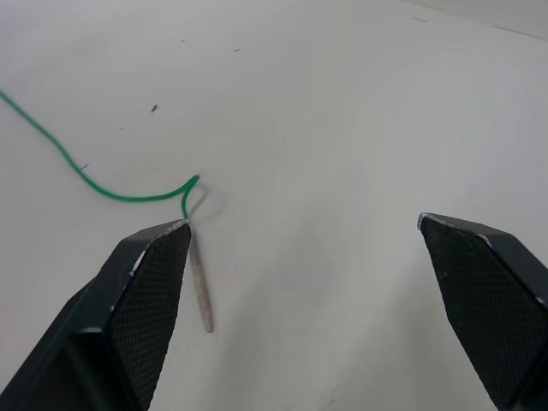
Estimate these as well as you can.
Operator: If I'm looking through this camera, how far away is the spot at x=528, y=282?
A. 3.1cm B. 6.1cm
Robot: B
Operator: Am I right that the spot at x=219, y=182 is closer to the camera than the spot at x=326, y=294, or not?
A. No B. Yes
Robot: A
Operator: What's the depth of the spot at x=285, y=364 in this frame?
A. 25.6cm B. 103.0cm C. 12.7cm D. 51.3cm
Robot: C
